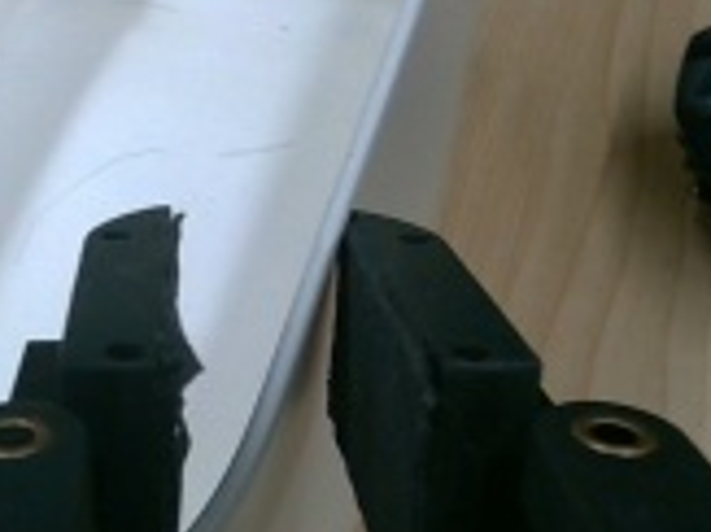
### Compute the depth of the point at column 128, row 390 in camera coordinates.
8.0cm.

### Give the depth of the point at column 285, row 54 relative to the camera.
31.2cm.

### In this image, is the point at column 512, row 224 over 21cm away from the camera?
Yes.

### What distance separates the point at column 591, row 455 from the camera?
7.8cm.

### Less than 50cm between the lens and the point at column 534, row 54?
Yes.

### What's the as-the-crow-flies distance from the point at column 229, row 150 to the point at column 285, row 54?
4.1cm.

